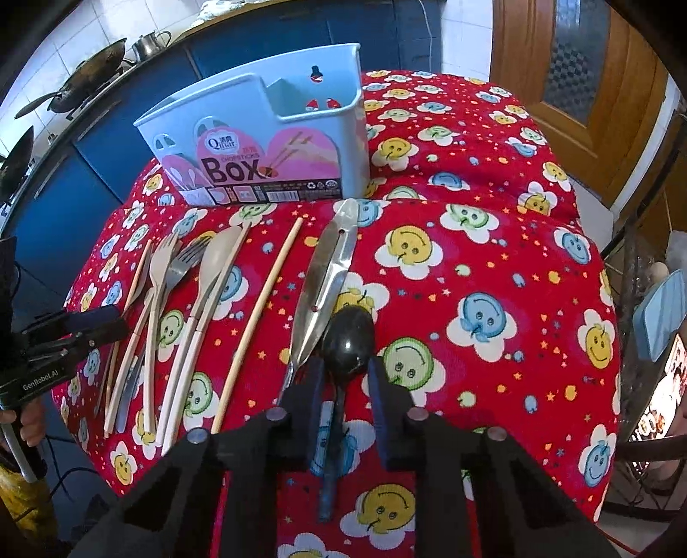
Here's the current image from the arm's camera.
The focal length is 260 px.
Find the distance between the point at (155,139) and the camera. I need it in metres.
Roughly 0.148 metres
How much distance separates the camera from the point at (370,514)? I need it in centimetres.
Roughly 9.4 centimetres
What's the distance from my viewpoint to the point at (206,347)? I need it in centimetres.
Roughly 14.8 centimetres
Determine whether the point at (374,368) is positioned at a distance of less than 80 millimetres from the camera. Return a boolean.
False
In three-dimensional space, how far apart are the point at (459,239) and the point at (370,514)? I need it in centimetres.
Roughly 16.2 centimetres
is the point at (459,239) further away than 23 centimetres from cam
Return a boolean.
False
